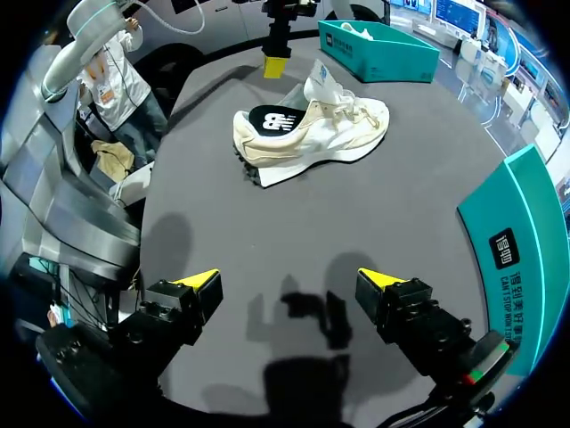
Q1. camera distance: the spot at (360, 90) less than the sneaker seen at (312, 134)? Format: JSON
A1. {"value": false}

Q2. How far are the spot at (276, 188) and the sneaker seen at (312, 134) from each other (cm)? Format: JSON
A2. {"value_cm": 10.7}

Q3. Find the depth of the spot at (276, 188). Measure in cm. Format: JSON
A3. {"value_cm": 30.8}

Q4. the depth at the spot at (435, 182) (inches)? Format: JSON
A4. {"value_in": 10.5}

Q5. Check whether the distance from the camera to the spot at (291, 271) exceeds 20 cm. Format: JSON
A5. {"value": true}

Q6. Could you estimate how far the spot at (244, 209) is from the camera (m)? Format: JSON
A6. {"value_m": 0.301}

